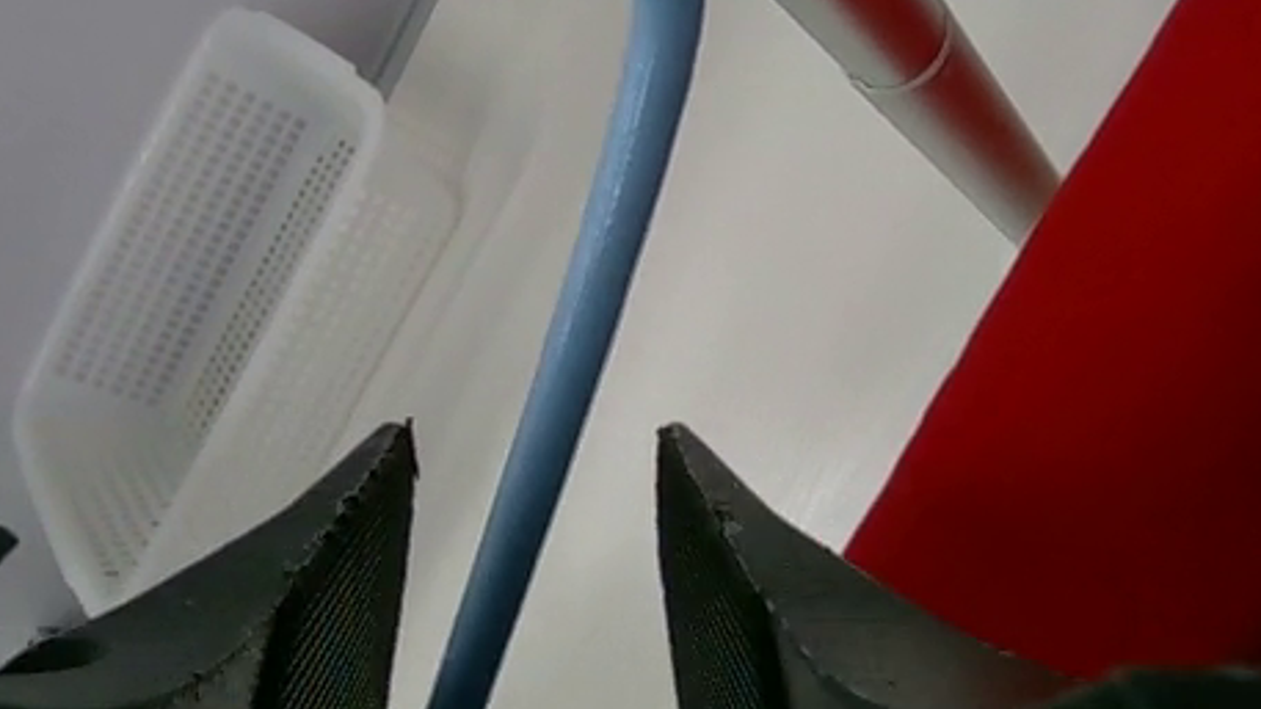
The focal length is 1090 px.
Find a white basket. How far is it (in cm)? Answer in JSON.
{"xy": [266, 244], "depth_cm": 80.1}
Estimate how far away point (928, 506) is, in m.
0.160
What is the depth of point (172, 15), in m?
0.745
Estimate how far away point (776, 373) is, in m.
0.498
